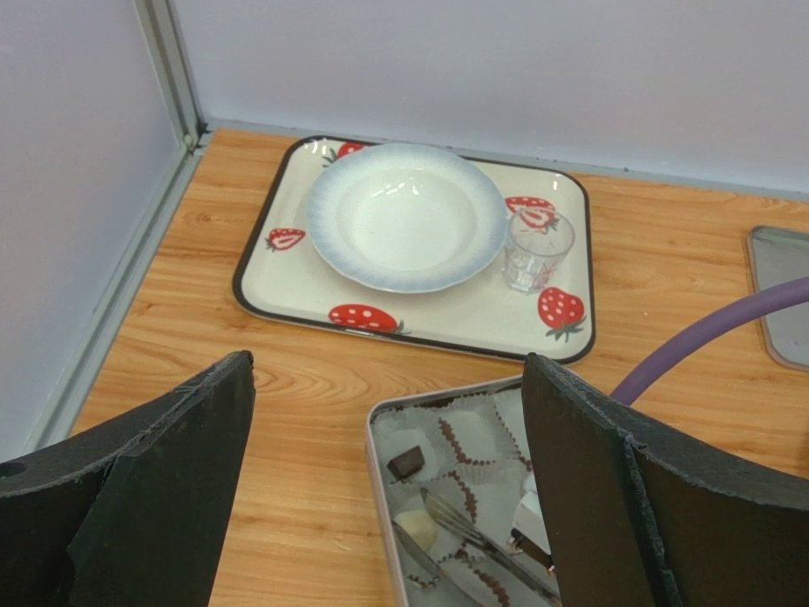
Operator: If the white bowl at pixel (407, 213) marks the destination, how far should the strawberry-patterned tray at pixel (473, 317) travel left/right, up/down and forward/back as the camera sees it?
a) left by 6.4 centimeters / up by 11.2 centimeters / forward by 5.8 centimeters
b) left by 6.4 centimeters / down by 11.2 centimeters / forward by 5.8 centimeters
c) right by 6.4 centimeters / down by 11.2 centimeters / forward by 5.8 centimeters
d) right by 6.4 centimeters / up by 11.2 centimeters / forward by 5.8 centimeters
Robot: a)
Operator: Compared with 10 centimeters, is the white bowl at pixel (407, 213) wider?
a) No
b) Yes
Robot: b)
